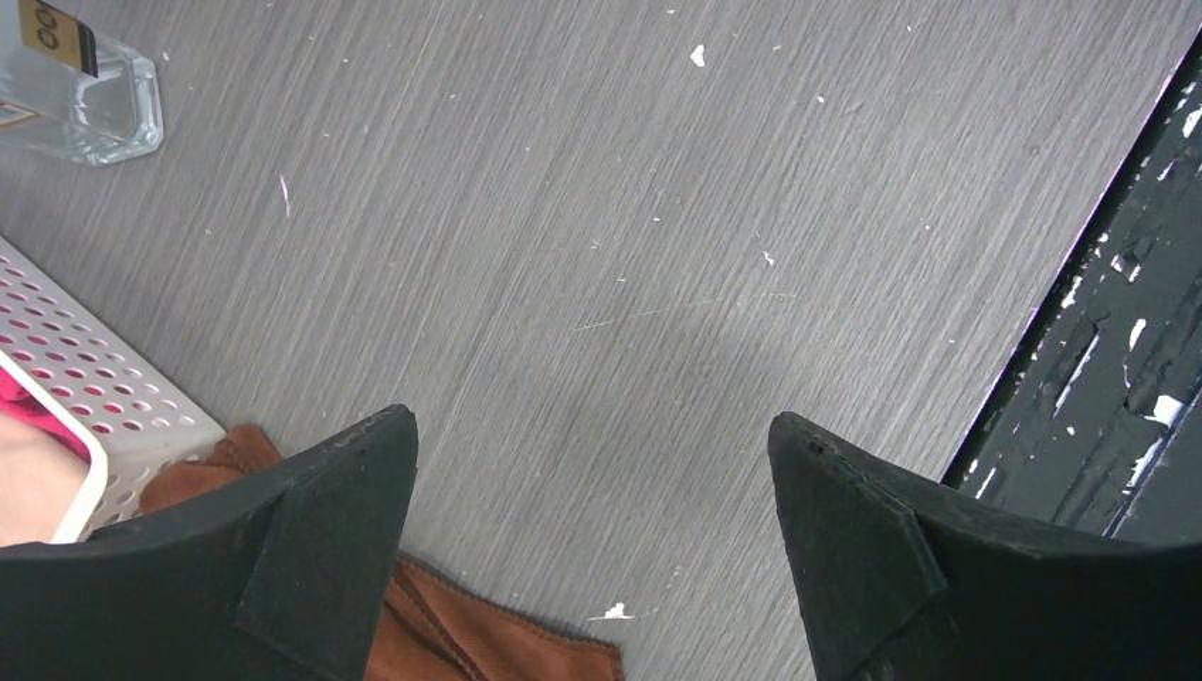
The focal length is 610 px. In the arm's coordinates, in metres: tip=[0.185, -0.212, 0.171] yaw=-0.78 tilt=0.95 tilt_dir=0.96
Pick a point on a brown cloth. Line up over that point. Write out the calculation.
Brown cloth: at (448, 637)
Spot straight below the gripper: (664, 398)
Error right in the image ≈ -0.107 m
Error up in the image ≈ -0.120 m
Image right, in the arm's axes = (cos(yaw), sin(yaw)) = (cos(-0.78), sin(-0.78)) = (0.711, -0.703)
Image up, in the arm's axes = (-sin(yaw), cos(yaw)) = (0.703, 0.711)
Move = error right · image right + error up · image up = -0.107 · (0.711, -0.703) + (-0.120) · (0.703, 0.711) = (-0.160, -0.010) m
Goal = tip + move = (0.185, -0.212) + (-0.160, -0.010) = (0.025, -0.222) m
Length of the move = √((-0.160)² + (-0.010)²) = 0.160 m
Already lined up (within 0.02 m)? 0.160 ≥ 0.02, so no
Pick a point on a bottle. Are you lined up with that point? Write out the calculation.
Bottle: at (81, 112)
Spot straight below the gripper: (664, 398)
Error right in the image ≈ -0.310 m
Error up in the image ≈ 0.153 m
Image right, in the arm's axes = (cos(yaw), sin(yaw)) = (cos(-0.78), sin(-0.78)) = (0.711, -0.703)
Image up, in the arm's axes = (-sin(yaw), cos(yaw)) = (0.703, 0.711)
Move = error right · image right + error up · image up = -0.310 · (0.711, -0.703) + 0.153 · (0.703, 0.711) = (-0.113, 0.327) m
Goal = tip + move = (0.185, -0.212) + (-0.113, 0.327) = (0.072, 0.115) m
Length of the move = √((-0.113)² + 0.327²) = 0.346 m
Lined up (within 0.02 m)? 0.346 ≥ 0.02, so no
